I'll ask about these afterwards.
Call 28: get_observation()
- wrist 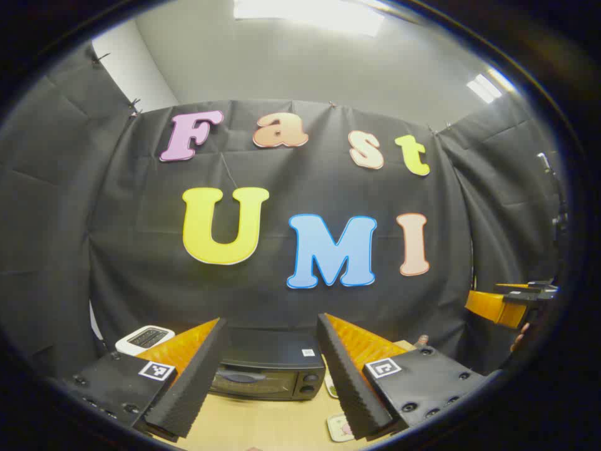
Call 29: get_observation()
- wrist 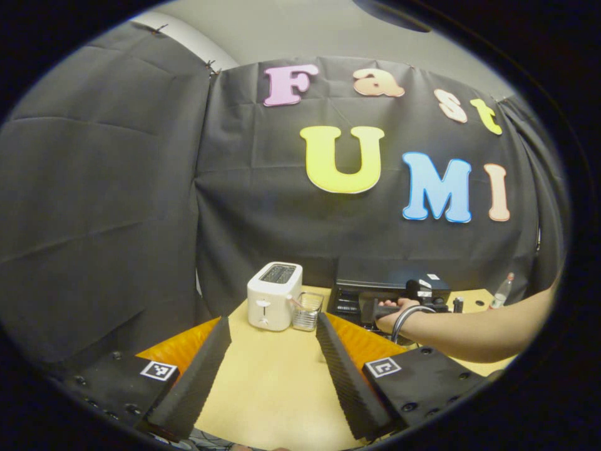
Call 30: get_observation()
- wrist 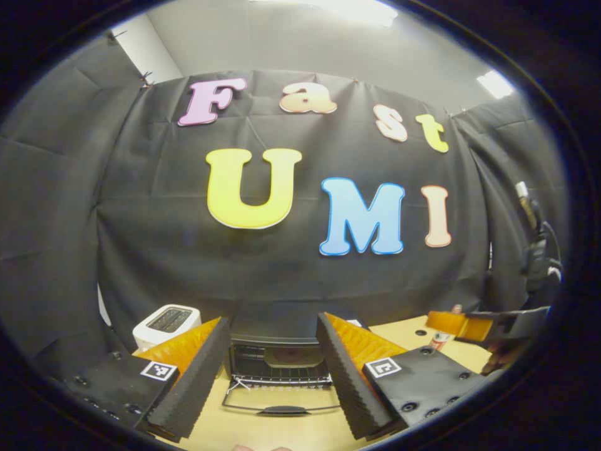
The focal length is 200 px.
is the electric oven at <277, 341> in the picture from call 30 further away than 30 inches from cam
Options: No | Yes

No

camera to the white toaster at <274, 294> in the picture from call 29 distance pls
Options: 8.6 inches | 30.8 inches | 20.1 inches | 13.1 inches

20.1 inches

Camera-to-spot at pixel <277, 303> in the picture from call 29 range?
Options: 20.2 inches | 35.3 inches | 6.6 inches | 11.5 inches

20.2 inches

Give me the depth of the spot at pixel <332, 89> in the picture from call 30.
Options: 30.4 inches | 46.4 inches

30.4 inches

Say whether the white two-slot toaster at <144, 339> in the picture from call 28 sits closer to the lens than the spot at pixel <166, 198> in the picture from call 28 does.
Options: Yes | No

Yes

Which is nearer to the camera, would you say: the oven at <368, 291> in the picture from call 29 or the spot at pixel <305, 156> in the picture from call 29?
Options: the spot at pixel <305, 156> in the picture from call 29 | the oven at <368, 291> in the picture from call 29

the oven at <368, 291> in the picture from call 29

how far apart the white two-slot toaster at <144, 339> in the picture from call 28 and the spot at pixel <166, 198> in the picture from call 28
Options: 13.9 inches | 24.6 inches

24.6 inches

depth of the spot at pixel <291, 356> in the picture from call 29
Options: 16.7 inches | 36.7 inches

16.7 inches

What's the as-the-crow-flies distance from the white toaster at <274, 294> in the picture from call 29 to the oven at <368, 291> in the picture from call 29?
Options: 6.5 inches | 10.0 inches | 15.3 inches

10.0 inches

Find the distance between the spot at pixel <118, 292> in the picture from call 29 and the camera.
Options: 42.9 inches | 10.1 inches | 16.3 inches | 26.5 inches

16.3 inches

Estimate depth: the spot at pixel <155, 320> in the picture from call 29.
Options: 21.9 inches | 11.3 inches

21.9 inches

